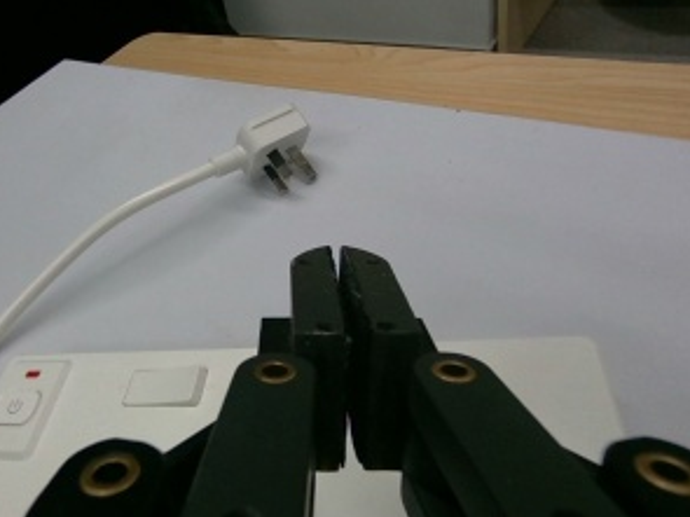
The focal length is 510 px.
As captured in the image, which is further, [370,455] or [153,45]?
[153,45]

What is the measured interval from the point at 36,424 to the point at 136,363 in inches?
1.55

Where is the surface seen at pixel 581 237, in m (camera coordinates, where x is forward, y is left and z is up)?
(0.212, -0.093, 0.008)

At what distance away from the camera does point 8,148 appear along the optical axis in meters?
0.38

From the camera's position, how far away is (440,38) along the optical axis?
1359 mm

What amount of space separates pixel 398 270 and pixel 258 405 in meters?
0.16

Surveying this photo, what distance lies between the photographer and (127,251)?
0.858 feet

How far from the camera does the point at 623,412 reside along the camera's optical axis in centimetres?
16.4

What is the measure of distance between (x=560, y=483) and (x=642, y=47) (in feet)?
5.02

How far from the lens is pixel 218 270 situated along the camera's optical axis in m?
0.24

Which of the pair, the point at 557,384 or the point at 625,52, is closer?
the point at 557,384

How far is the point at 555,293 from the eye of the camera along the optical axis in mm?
197

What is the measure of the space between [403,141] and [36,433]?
0.708ft

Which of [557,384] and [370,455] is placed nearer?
[370,455]

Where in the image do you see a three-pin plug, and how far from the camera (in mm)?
(277,141), 250 mm

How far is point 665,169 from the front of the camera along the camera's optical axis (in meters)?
0.23

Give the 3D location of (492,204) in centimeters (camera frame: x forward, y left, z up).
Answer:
(23.3, -6.4, 2.4)

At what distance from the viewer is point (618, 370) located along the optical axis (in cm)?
17.4
